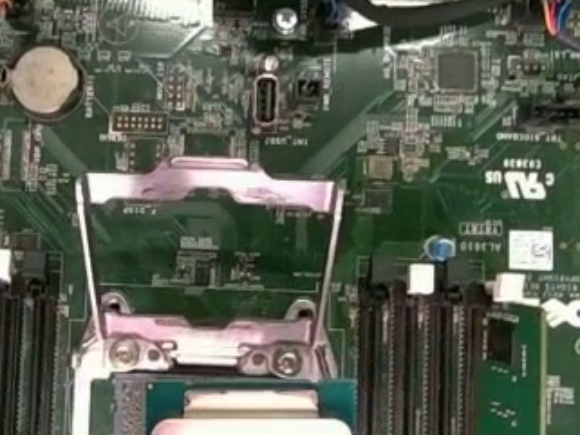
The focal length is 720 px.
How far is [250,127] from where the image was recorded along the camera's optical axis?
21.4 centimetres

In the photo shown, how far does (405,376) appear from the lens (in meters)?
0.211

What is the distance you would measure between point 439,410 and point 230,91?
0.110 meters

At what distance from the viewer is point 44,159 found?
20.7cm

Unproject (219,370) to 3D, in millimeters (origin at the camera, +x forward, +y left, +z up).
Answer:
(205, 20, -44)

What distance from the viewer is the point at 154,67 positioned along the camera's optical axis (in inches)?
8.33

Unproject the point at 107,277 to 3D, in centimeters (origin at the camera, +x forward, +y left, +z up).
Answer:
(20.8, 5.4, -1.8)

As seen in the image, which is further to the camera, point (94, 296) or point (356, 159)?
point (356, 159)

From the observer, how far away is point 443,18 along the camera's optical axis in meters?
0.212

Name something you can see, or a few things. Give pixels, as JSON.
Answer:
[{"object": "cpu cover", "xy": [206, 179]}]

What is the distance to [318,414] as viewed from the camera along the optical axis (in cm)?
15.5

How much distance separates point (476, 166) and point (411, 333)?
0.174 feet

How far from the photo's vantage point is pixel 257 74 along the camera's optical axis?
0.215m

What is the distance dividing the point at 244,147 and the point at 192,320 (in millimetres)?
53

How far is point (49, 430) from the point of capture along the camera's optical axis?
0.666ft

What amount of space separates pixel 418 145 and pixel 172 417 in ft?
0.368

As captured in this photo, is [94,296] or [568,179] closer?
[94,296]
